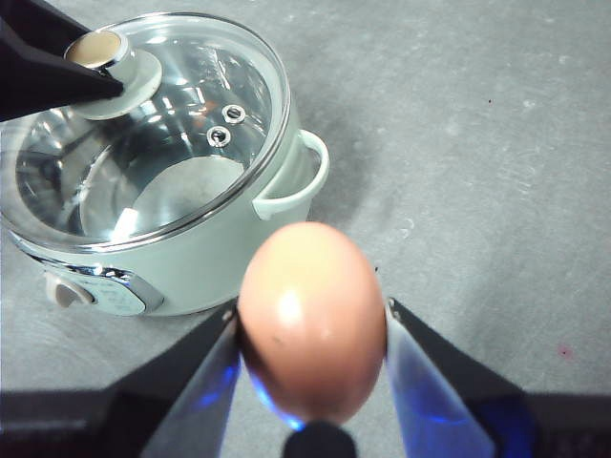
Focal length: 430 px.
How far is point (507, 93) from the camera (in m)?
0.48
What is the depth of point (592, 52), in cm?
49.7
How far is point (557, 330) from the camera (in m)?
0.34
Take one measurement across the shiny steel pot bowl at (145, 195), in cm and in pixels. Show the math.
Actual span ≈ 23.8 cm
Opposite edges: (46, 279), (277, 58)
Span in the image = √((277 - 46)² + (279 - 58)²) = 320 px
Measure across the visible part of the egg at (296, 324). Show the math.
Actual span ≈ 3.9 cm
Opposite edges: (240, 329), (384, 317)
Span in the image = √((384 - 240)² + (329 - 317)²) = 144 px
